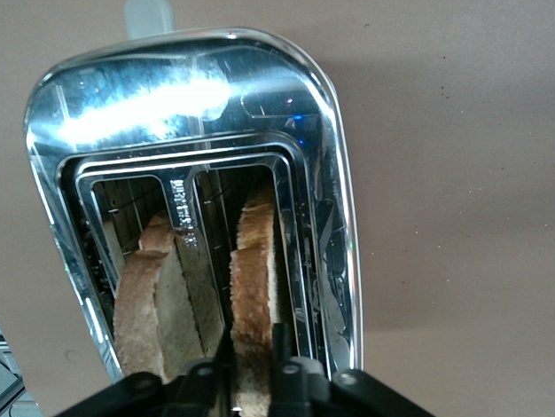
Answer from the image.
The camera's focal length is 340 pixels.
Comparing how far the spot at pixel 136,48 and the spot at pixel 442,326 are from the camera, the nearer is the spot at pixel 136,48.
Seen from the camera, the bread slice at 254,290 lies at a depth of 12.9 centimetres.
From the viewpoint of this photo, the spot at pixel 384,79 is 29.4 centimetres away.
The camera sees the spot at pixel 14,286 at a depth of 43.0 centimetres.
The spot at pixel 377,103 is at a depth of 30.2 centimetres.
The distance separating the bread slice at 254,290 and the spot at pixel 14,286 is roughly 44.7 centimetres.
